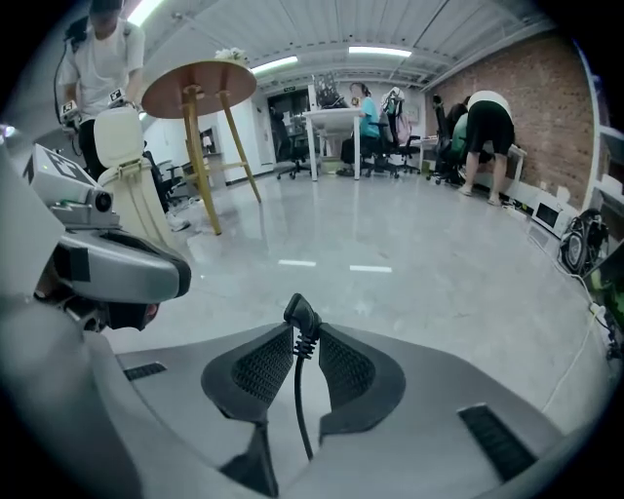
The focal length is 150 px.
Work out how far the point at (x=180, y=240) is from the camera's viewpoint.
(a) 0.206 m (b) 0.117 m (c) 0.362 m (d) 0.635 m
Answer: d
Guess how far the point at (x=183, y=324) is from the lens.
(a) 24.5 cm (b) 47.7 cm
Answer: a
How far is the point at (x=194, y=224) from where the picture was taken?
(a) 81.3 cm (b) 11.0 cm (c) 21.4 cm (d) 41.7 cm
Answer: a
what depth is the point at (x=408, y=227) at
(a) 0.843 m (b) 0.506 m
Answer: b
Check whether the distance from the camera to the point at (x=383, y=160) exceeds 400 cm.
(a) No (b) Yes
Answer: a
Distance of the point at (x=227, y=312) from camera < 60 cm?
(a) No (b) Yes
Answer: b
